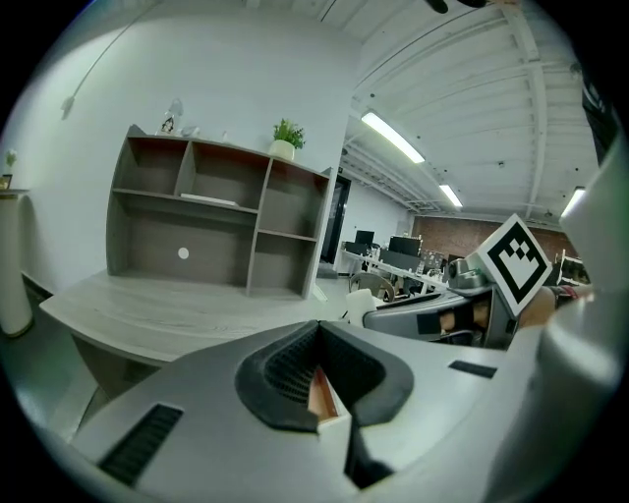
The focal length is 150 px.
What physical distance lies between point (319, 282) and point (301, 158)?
9.049ft

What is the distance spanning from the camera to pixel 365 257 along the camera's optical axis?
302.2 centimetres

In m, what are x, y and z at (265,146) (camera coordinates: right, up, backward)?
(-0.219, 0.465, -0.563)

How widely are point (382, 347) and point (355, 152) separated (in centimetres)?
319.2

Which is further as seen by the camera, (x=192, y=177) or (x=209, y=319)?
(x=192, y=177)

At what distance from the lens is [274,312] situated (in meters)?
0.483

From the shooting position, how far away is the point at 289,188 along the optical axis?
64.3 centimetres

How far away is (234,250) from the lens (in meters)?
0.598

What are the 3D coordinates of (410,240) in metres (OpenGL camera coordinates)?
(1.584, 0.182, -2.221)

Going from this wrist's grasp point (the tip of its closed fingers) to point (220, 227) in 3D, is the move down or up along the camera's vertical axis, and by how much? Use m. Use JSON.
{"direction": "up", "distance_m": 0.153}

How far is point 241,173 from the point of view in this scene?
546 mm

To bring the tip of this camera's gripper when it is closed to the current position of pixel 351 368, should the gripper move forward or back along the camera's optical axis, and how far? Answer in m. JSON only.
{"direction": "back", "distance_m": 0.042}

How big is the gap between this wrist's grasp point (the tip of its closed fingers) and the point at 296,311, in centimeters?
45.3

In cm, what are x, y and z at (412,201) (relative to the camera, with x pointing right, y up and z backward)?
(307.7, 156.5, -408.6)

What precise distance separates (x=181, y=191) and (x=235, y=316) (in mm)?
471

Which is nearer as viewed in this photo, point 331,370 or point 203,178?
point 331,370

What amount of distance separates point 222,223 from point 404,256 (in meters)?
2.516

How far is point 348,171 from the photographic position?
3236 mm

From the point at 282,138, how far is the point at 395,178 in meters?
3.619

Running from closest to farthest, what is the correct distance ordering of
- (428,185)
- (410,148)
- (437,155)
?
(410,148) < (437,155) < (428,185)

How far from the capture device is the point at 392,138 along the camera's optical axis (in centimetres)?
149.0

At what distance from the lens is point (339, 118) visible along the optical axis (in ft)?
2.193

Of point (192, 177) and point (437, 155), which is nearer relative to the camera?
point (192, 177)

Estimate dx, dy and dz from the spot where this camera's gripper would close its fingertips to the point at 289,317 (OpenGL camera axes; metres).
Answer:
(-0.095, -0.174, -0.364)

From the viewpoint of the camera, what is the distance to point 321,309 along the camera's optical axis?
0.580 metres

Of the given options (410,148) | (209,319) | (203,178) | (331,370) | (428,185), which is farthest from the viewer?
(428,185)

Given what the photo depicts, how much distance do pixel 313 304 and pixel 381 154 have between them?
315.1 cm
